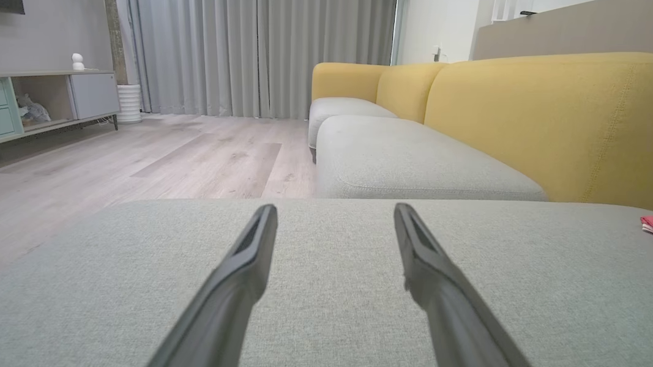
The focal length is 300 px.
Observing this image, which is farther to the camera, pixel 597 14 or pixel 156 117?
pixel 156 117

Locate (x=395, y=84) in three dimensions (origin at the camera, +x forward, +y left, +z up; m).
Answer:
(2.199, -0.506, 0.729)

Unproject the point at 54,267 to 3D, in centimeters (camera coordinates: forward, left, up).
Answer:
(30.7, 28.6, -8.8)

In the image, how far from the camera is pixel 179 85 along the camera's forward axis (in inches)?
136.12

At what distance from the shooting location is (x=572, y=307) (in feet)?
0.845

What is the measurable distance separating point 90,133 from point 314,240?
2886 millimetres

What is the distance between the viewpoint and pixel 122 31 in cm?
298.4

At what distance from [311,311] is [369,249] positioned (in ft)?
0.361

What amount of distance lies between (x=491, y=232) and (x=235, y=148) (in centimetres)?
202.3

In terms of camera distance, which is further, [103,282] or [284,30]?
[284,30]

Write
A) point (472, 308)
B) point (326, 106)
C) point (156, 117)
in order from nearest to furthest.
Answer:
point (472, 308)
point (326, 106)
point (156, 117)

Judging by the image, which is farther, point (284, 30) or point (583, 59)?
point (284, 30)

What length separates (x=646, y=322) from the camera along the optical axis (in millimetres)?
242

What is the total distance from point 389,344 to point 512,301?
0.130m

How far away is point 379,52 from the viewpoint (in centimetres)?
345.6

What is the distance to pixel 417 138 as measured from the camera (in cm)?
102.1

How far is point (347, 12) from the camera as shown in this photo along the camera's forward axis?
3301 millimetres

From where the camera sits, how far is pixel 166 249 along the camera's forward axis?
33.2 centimetres

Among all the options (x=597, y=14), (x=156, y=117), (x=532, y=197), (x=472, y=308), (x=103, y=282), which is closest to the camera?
(x=472, y=308)

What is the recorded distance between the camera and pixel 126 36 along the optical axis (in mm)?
3129

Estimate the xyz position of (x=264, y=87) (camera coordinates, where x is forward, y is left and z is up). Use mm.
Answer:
(3515, 716, 1124)

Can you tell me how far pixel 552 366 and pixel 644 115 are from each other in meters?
0.705

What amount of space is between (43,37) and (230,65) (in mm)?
1643
